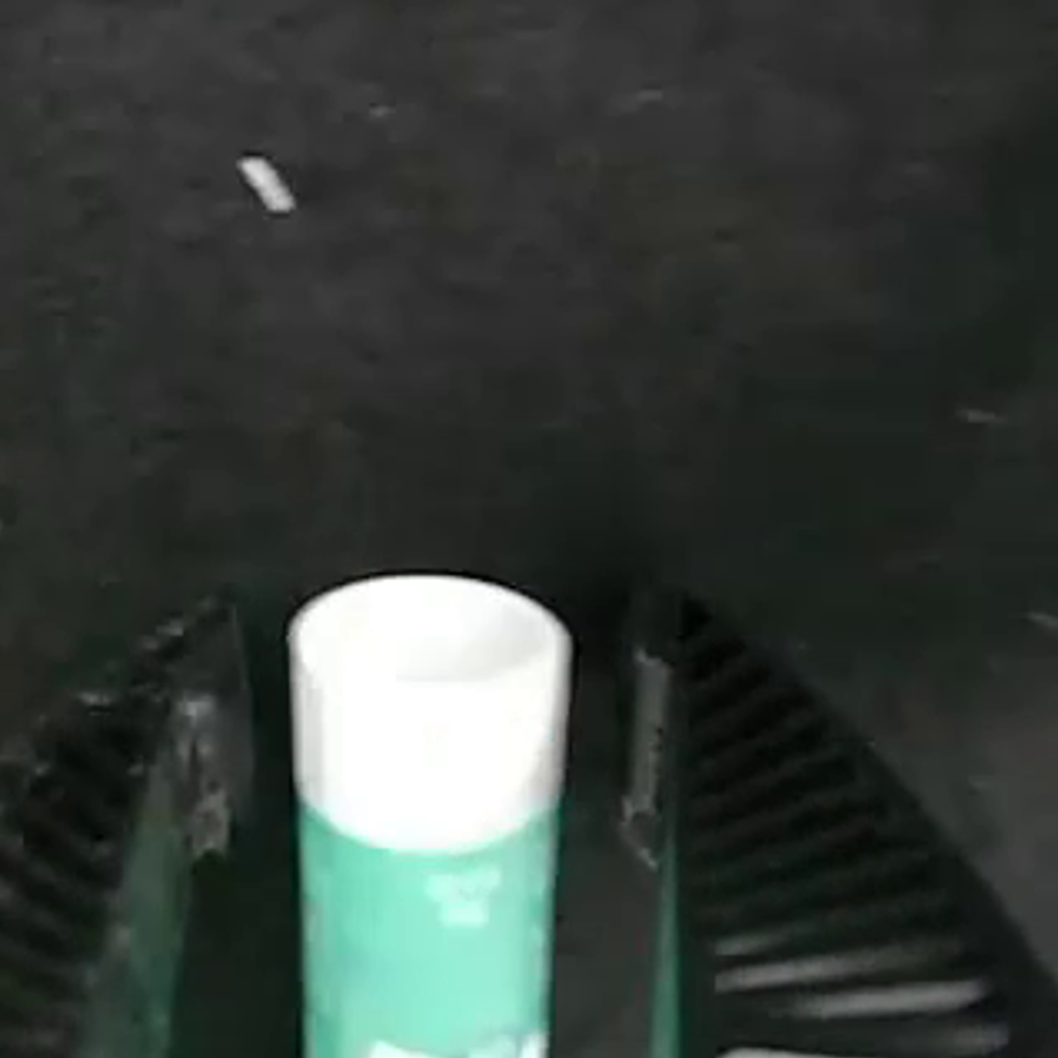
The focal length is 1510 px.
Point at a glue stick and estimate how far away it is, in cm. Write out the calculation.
Location: (430, 913)
Edge pixels: (304, 924), (550, 924)
Size in the image = 550 − 304 = 246 px
Physical size ≈ 2.0 cm
Distance from the camera = focal length × physical size / size in the image = 1510 × 2.0 / 246 = 12.3 cm
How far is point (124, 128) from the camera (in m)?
0.107
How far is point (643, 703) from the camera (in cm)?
11.8
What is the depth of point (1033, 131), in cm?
11.9
